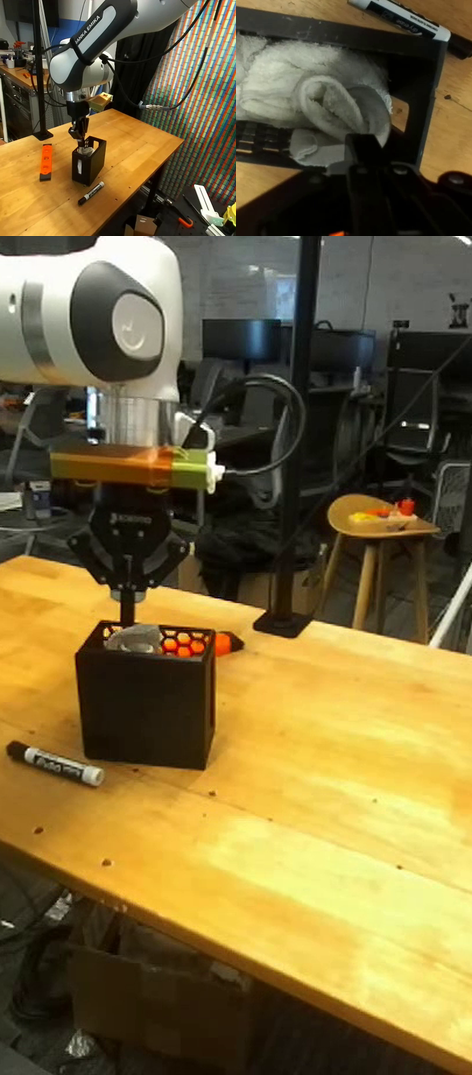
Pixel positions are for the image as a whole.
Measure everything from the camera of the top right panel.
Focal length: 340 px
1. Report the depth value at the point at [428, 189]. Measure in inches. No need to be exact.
5
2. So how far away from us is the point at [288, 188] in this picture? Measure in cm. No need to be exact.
11
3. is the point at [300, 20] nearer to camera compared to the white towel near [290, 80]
yes
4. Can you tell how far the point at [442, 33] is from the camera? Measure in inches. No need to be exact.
12
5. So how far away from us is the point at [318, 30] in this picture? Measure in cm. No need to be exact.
16
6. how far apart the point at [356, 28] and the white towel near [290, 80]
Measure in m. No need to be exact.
0.06
